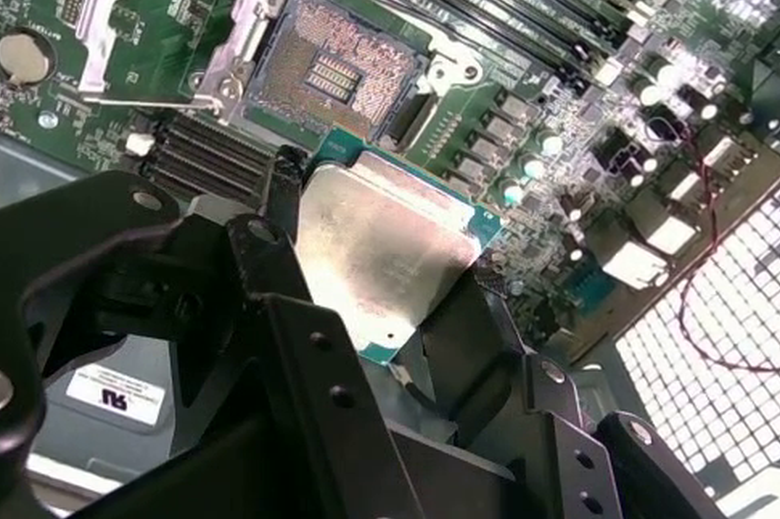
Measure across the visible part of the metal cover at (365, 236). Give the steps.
Physical size: about 4.2 cm
Edge pixels: (305, 185), (440, 300)
Size in pixels = sqrt((440 - 305)^2 + (300 - 185)^2) = 177 px
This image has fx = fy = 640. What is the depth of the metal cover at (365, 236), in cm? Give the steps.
Depth = focal length * physical size / size in pixels = 640 * 4.2 / 177 = 15.2 cm
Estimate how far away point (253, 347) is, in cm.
9.1
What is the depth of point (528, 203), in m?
0.29
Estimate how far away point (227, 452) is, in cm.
7.6
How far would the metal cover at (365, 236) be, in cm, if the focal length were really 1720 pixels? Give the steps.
Depth = focal length * physical size / size in pixels = 1720 * 4.2 / 177 = 40.8 cm
